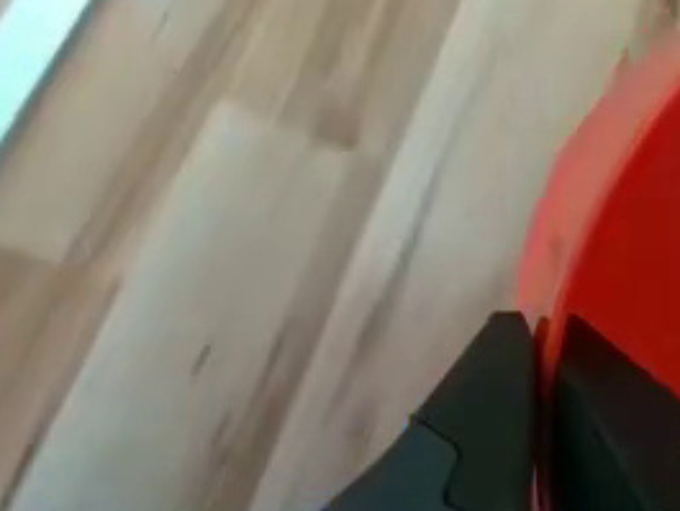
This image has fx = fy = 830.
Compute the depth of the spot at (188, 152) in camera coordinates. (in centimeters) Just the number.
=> 15.7
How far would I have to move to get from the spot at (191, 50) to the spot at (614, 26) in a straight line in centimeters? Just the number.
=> 8.3
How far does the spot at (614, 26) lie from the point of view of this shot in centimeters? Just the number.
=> 16.0
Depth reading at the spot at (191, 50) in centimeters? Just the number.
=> 16.0
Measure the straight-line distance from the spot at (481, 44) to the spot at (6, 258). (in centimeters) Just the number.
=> 9.4
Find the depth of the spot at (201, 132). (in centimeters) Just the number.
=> 15.8
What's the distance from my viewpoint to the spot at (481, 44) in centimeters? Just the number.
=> 16.0
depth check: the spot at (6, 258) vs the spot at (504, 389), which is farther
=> spot at (6, 258)
